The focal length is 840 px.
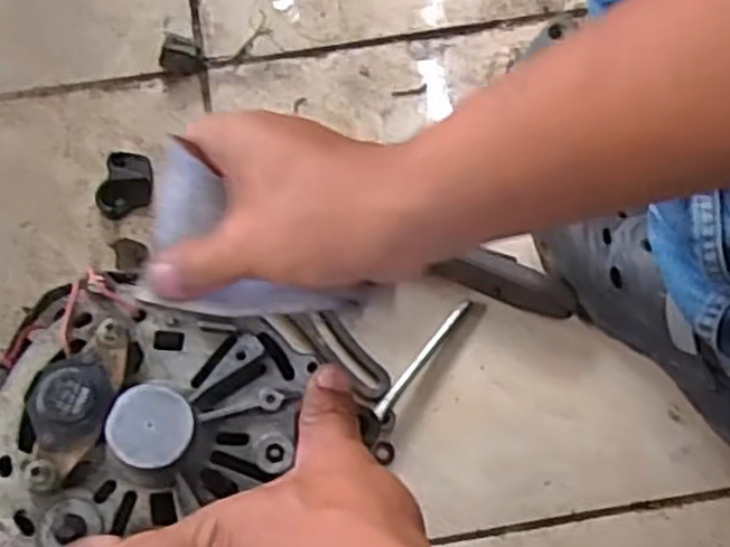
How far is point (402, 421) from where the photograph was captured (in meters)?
0.591

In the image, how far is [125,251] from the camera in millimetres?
636

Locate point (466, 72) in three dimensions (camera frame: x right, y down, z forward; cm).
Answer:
(8.3, -16.6, 70.0)

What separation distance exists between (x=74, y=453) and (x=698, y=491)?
432mm

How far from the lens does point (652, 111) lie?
0.264 m

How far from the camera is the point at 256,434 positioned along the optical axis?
1.153ft

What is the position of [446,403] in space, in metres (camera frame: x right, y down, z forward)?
(0.058, 0.093, 0.597)

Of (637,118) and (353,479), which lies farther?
(353,479)

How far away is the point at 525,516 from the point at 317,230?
0.341 m

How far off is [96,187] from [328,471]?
420mm

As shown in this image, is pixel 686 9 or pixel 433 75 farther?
pixel 433 75

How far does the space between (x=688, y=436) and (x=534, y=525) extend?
128 mm

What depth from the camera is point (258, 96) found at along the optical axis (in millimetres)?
695

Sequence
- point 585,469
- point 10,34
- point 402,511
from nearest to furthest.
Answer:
point 402,511 < point 585,469 < point 10,34

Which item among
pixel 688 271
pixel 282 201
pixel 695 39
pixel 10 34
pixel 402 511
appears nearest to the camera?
pixel 695 39

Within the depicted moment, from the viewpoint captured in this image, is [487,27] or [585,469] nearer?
[585,469]

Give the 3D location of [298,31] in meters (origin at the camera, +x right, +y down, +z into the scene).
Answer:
(-0.057, -0.204, 0.713)

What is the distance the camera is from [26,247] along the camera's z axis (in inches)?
24.91

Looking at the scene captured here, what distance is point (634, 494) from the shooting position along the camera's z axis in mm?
579

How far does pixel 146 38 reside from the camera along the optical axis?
707 millimetres

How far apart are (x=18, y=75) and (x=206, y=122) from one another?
15.85 inches

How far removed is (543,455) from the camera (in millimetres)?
581

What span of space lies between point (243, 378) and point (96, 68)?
1.424 ft
